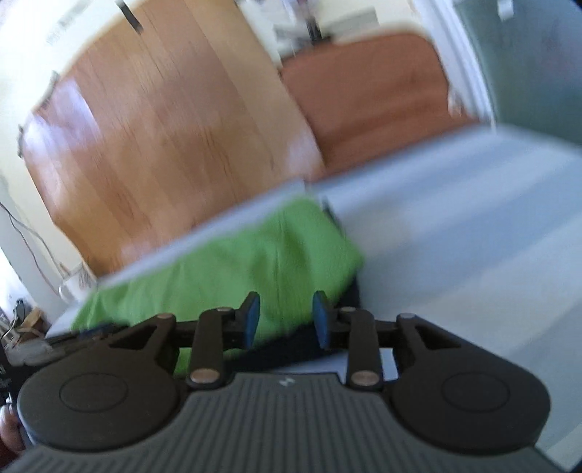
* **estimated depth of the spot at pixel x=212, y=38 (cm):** 42.0
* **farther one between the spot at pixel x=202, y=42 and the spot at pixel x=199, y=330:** spot at pixel x=202, y=42
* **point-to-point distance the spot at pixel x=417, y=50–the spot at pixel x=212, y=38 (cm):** 41.5
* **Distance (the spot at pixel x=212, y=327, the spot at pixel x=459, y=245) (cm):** 17.5
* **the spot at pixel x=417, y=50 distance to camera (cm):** 40.8
